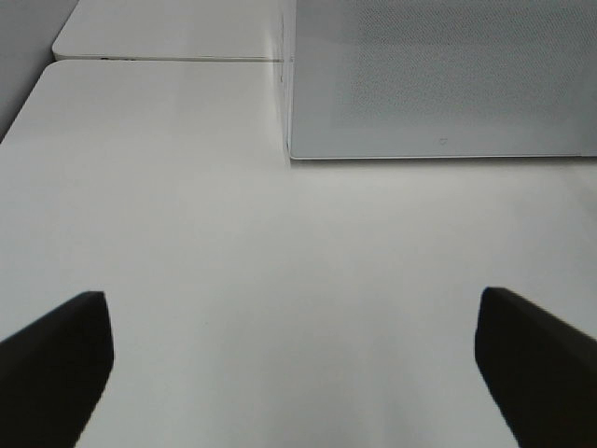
Please tell me the depth of the microwave near column 439, row 75 as seen from the camera. Round it. Tell me briefly.
Around 18 in.
Estimate how far point column 161, row 274 lies from the microwave near column 439, row 75 in the physical scene. Round it. Tell me briefly.
Looks like 13 in.
Estimate depth: point column 86, row 92. Round it. Tell me briefly.
Somewhere near 25 in.
Where along the depth axis is point column 227, row 391, counting from the camera? Round it. Tell me briefly.
The camera is 14 in from point column 227, row 391.
